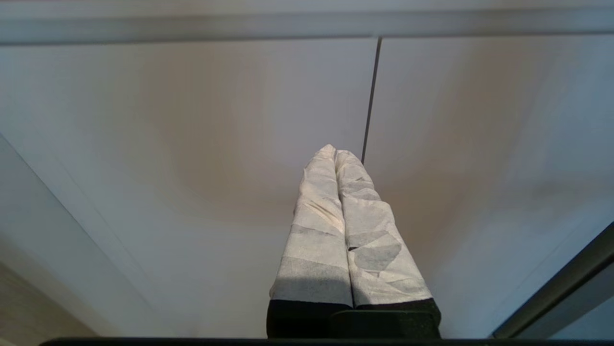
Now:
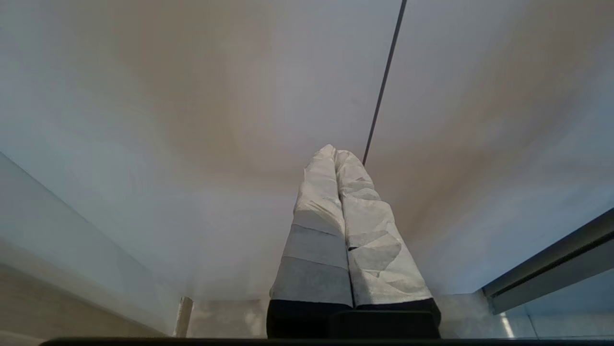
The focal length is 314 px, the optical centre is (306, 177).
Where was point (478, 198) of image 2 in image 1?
[465, 227]
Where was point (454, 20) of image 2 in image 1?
[418, 74]
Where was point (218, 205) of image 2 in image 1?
[229, 237]
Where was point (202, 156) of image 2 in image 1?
[218, 189]
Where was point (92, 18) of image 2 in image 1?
[146, 77]
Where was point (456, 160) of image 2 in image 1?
[439, 190]
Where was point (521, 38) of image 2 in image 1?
[472, 86]
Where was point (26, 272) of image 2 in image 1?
[53, 297]
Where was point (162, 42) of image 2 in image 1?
[196, 93]
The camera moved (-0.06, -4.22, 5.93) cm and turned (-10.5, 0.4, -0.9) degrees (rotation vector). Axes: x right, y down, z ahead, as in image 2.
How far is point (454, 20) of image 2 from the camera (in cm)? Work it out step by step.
Match in image 1: (418, 74)
Lens distortion: small
With the camera's turn undone = (418, 74) rotated by (10.5, -0.4, 0.9) degrees = (427, 8)
Parallax in x = 427 - 454 = -27 px
Pixels from centre = 427 - 306 = 121 px
Depth = (focal length * move right - pixels from centre * move ahead) / parallax = (314 * (-0.06) - 121 * 5.93) / (-27) = (-18.84 - 717.53) / (-27) = -736.37 / (-27) = 27.3 cm
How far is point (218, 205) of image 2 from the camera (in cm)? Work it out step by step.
Match in image 1: (229, 237)
Lens distortion: small
With the camera's turn undone = (229, 237) rotated by (10.5, -0.4, 0.9) degrees = (228, 178)
Parallax in y = 178 - 205 = -27 px
Pixels from centre = 178 - 177 = 1 px
Depth = (focal length * move down - pixels from centre * move ahead) / parallax = (314 * (-4.22) - 1 * 5.93) / (-27) = (-1325.08 - 5.93) / (-27) = -1331.01 / (-27) = 49.3 cm
